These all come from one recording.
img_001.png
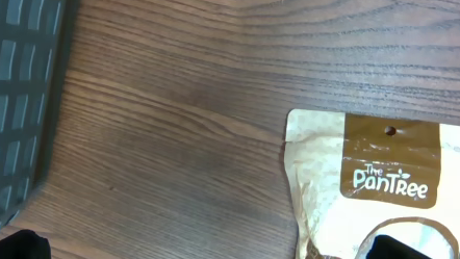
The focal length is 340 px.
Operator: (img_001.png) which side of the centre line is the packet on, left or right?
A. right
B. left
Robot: A. right
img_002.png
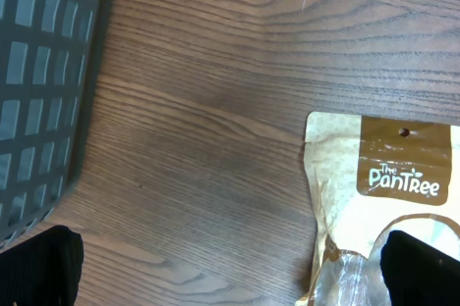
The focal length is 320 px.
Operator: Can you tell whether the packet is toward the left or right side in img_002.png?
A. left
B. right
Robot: B. right
